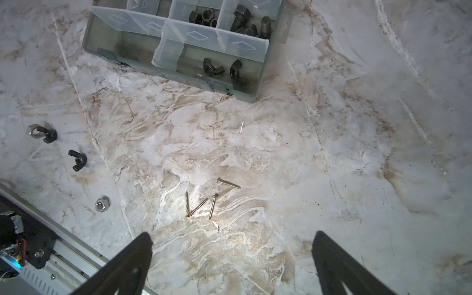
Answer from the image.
To protect a centred gripper from the smoky-grey organizer box at x=141, y=34, on which side should a bumper pad go, left or right?
left

Sweeping across the image from its left edge, which of the nut at x=102, y=204 or the black bolt at x=241, y=12 would the gripper draw level with first?
the nut

If a gripper meant to grasp the rightmost of the black bolt at x=241, y=12 or the nut at x=102, y=204 in the image slipped onto the other one, which did it end up grasping?
the nut

If rows were numbered upward starting from the bottom edge, which of the nut at x=102, y=204 or the black bolt at x=241, y=12 would be in a higher-numbered row?
the black bolt

To centre the smoky-grey organizer box at x=141, y=34 in the frame, would a left or right pan of the camera help?
left

